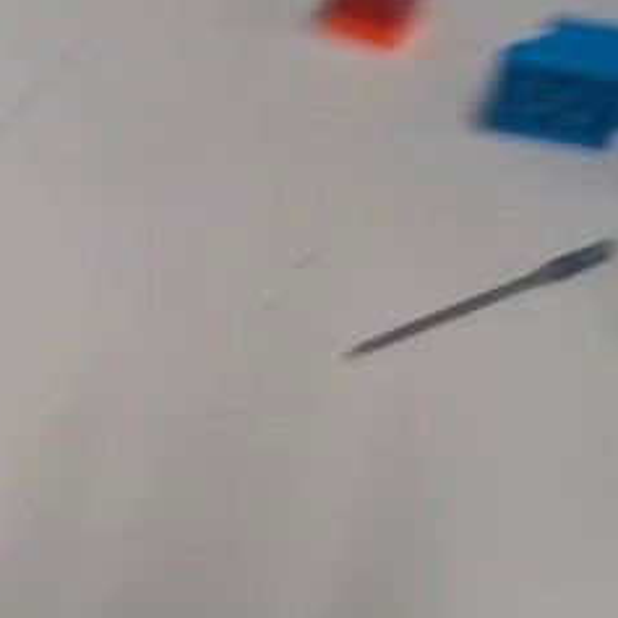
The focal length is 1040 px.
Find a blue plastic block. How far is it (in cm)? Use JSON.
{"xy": [580, 84], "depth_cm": 35.6}
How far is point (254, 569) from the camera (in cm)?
25.2
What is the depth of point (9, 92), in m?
0.415
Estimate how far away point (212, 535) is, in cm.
25.9
